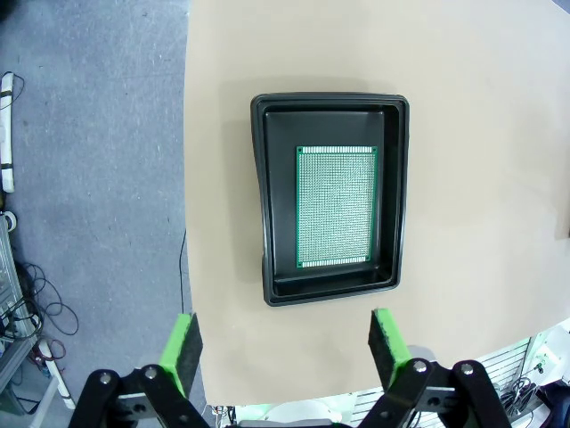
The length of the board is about twelve centimetres.
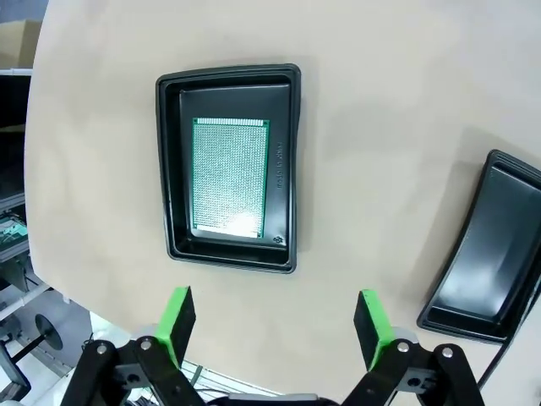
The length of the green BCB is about twelve centimetres.
